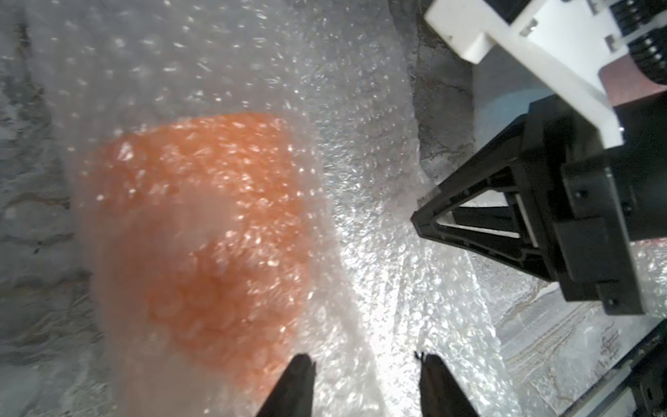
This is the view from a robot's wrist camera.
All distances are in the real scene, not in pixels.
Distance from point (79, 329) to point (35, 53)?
Approximately 13.6 cm

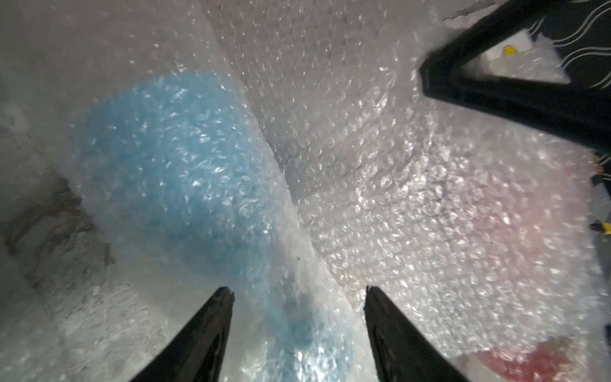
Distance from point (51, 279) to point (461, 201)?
Approximately 26.3 cm

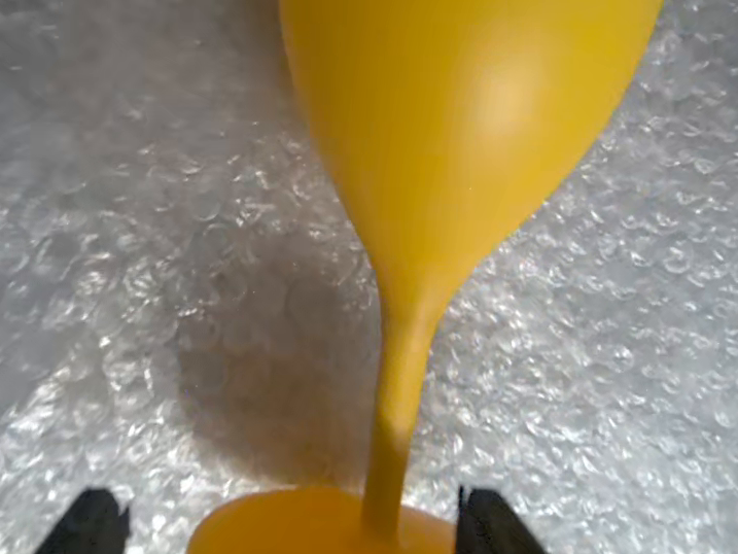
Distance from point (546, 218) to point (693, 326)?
Approximately 5.7 cm

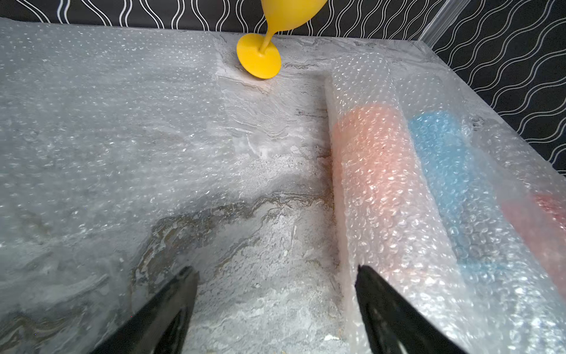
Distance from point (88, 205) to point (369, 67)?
Approximately 36.7 cm

